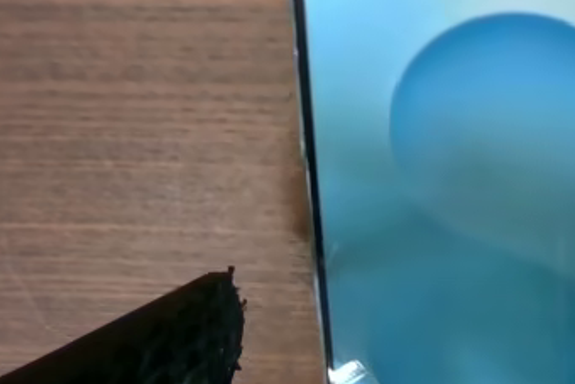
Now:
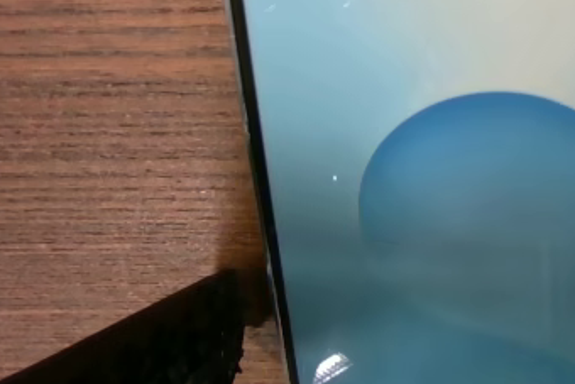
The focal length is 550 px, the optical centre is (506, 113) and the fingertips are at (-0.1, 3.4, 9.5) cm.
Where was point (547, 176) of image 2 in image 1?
[556, 99]
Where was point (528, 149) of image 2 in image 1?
[540, 71]
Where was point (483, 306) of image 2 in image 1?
[496, 225]
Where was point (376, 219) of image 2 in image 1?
[404, 133]
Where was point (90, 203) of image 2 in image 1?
[152, 123]
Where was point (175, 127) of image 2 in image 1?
[230, 52]
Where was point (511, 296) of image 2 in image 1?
[521, 217]
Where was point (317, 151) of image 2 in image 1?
[355, 66]
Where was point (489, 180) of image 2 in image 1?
[505, 100]
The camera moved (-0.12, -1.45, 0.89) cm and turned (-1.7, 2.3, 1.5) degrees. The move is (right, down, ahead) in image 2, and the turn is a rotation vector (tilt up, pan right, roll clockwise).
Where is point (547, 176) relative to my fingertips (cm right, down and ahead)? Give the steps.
Same point in image 1: (556, 99)
Lens distortion: small
Corrected for the turn = (556, 99) rotated by (1.7, -2.3, -1.5) degrees = (533, 82)
Disparity in y = 82 - 176 = -94 px
Pixels from centre = 82 - 113 = -31 px
Depth = (focal length × move down - pixels from centre × move ahead) / disparity = (550 × (-1.45) - (-31) × 0.89) / (-94) = (-797.5 - (-27.59)) / (-94) = -769.91 / (-94) = 8.2 cm
Right of the camera = (x - centre x) × depth / focal length = (547 - 506) × 8.2 / 550 = 0.6 cm
Down from the camera = (y - centre y) × depth / focal length = (176 - 113) × 8.2 / 550 = 0.9 cm
Offset = (right, down, depth) - fingertips = (0.6, 0.9, 8.2) - (-0.1, 3.4, 9.5) = (0.7, -2.5, -1.3) cm
Is that point where the fingertips would close? no
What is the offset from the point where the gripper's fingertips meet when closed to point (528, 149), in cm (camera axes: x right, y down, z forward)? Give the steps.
Same point in image 1: (540, 71)
Lens distortion: small
Corrected for the turn = (540, 71) rotated by (1.7, -2.3, -1.5) degrees = (517, 54)
Disparity in y = 54 - 149 = -95 px
Pixels from centre = 54 - 113 = -59 px
Depth = (focal length × move down - pixels from centre × move ahead) / disparity = (550 × (-1.45) - (-59) × 0.89) / (-95) = (-797.5 - (-52.51)) / (-95) = -744.99 / (-95) = 7.8 cm
Right of the camera = (x - centre x) × depth / focal length = (528 - 506) × 7.8 / 550 = 0.3 cm
Down from the camera = (y - centre y) × depth / focal length = (149 - 113) × 7.8 / 550 = 0.5 cm
Offset = (right, down, depth) - fingertips = (0.3, 0.5, 7.8) - (-0.1, 3.4, 9.5) = (0.4, -2.9, -1.7) cm
Is that point where the fingertips would close? no
